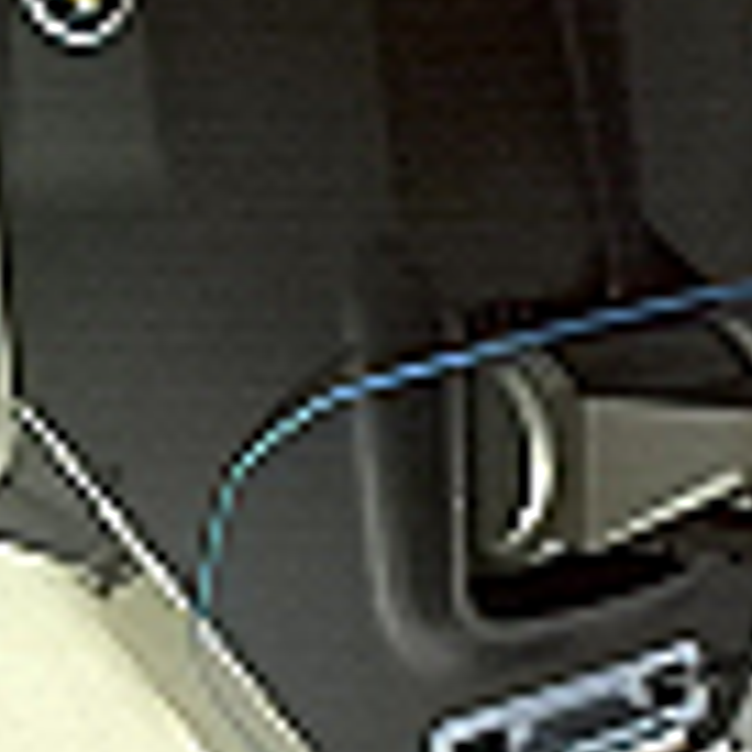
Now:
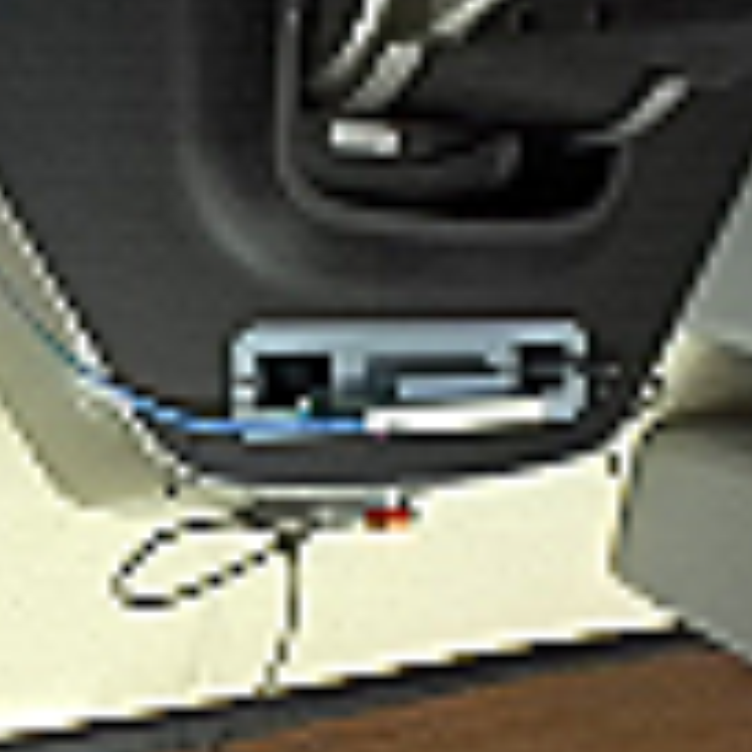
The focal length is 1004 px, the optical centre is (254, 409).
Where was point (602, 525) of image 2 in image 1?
hidden
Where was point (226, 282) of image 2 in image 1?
[415, 687]
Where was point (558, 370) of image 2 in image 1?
[681, 681]
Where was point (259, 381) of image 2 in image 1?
out of view
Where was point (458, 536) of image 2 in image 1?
hidden
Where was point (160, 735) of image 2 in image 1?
out of view
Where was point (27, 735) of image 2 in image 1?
out of view
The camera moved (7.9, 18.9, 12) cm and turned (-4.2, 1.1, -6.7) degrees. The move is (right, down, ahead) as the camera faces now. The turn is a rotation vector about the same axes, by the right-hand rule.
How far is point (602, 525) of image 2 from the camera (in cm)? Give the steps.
In image 1: hidden, so can't triangulate
Depth ≈ 110.8 cm
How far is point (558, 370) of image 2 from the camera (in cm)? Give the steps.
In image 1: (681, 681)
Lens distortion: small
Without the rotation = (681, 681) rotated by (4.2, -1.1, 6.7) degrees = (621, 647)
Disparity in y = 647 − 370 = 277 px
Pixels from centre = 647 − 409 = 238 px
Depth = (focal length × move down − pixels from centre × move ahead) ÷ disparity = (1004 × 18.9 − 238 × 12) ÷ 277 = (18975.6 − 2856) ÷ 277 = 16119.6 ÷ 277 = 58.2 cm
